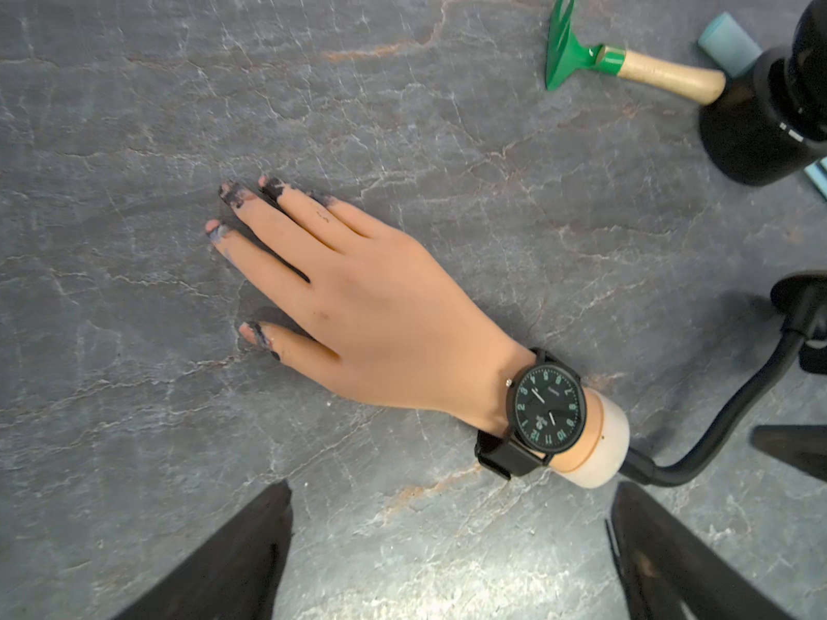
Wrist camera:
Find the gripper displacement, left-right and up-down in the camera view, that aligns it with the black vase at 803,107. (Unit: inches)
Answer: Right 10 inches, up 4 inches
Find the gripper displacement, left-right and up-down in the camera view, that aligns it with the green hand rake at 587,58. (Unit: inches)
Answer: Right 5 inches, up 5 inches
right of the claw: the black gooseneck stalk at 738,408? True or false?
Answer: True
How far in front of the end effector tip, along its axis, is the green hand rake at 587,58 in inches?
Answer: 11 inches
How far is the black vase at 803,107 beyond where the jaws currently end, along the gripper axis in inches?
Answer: 9 inches
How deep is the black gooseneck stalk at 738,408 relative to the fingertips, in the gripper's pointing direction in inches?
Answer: 4 inches
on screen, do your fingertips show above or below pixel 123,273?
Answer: Below
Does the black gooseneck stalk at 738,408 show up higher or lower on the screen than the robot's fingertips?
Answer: Higher
